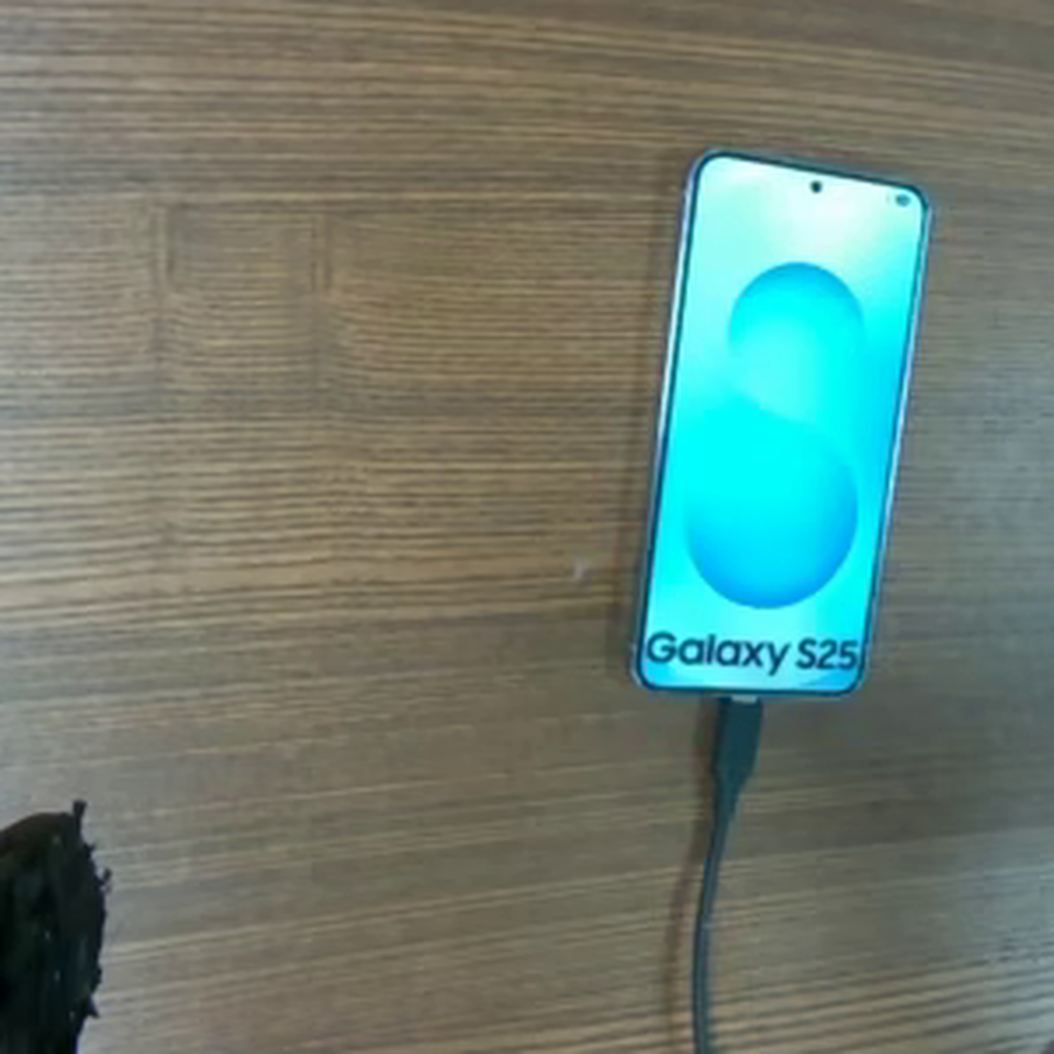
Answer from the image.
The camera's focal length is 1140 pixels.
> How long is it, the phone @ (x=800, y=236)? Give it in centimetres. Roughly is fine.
14 centimetres.
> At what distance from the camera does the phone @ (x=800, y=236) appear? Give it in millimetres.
307 millimetres.
